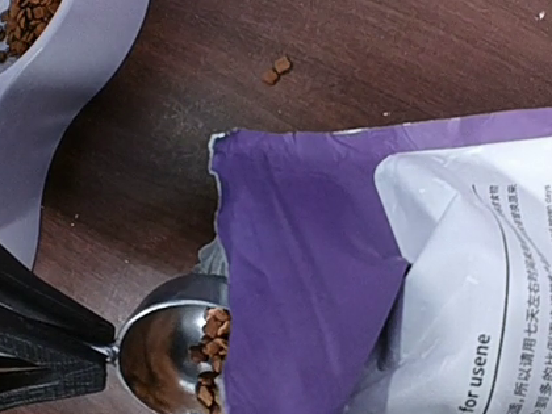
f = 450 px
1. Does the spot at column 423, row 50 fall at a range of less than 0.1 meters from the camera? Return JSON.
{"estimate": false}
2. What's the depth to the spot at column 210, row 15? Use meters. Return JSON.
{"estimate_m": 0.240}
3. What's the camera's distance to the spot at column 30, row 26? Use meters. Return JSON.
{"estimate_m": 0.245}
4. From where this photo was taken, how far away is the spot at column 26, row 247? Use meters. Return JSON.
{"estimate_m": 0.248}
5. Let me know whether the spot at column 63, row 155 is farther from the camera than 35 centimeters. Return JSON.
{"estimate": false}
